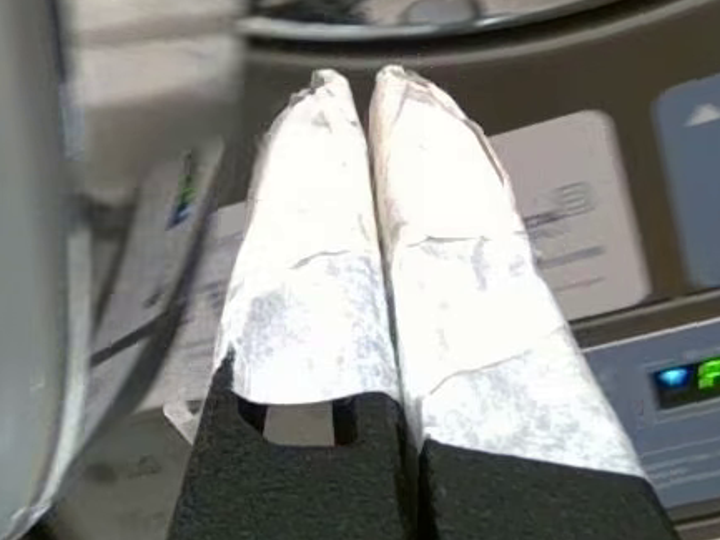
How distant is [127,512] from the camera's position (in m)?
0.538

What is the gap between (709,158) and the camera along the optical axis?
1.356ft

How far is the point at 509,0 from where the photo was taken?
14.55 inches

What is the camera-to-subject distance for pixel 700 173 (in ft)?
1.368

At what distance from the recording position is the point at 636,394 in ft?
1.578

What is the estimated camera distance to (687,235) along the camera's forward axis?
1.422 ft

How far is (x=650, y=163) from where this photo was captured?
1.357 feet

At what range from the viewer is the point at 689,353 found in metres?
0.468
